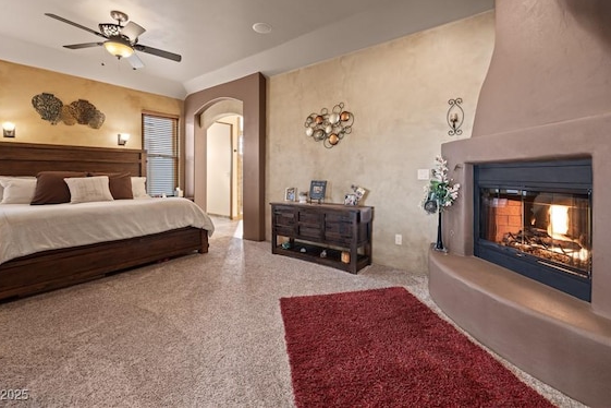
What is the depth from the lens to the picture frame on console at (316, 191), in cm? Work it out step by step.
Edge pixels: (318, 180), (318, 202)
Actual size across the line of sight ≈ 33.6 cm
Size in pixels = 202 - 180 = 22 px
Focal length ≈ 270 px
Distance = focal length · actual size / size in pixels = 270 · 33.6 / 22 = 412.4 cm
